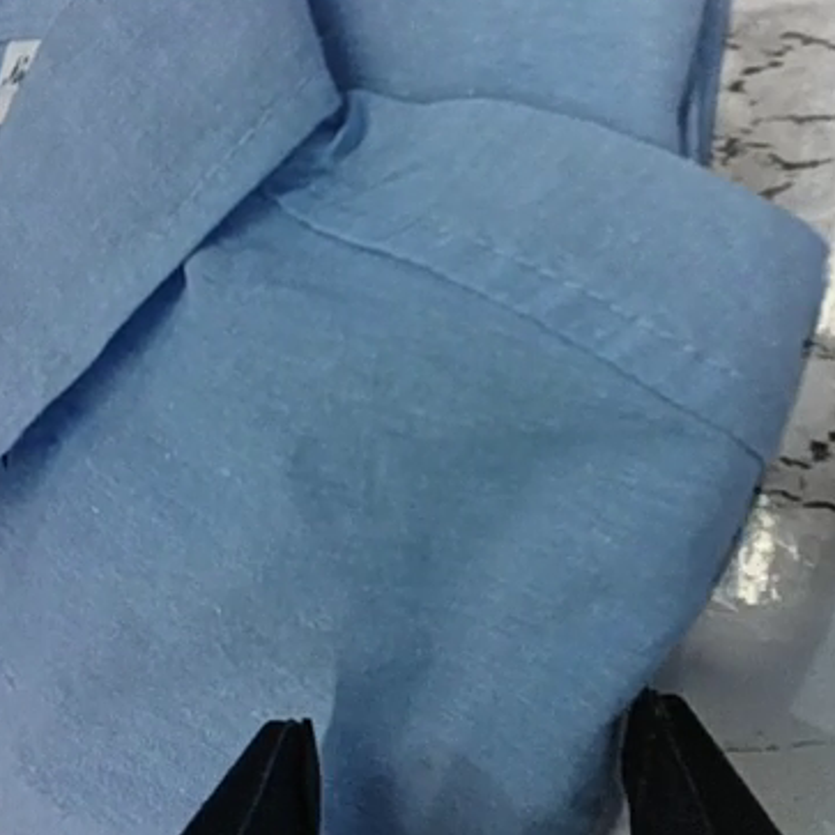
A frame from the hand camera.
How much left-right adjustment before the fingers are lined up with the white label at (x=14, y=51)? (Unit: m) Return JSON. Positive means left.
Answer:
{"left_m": 0.092}
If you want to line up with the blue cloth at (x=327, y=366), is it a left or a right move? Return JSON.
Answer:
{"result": "left"}
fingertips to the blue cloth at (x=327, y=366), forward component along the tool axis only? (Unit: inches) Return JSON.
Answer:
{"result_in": 1.2}
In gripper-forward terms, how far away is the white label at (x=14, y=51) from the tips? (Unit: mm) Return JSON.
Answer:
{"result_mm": 97}
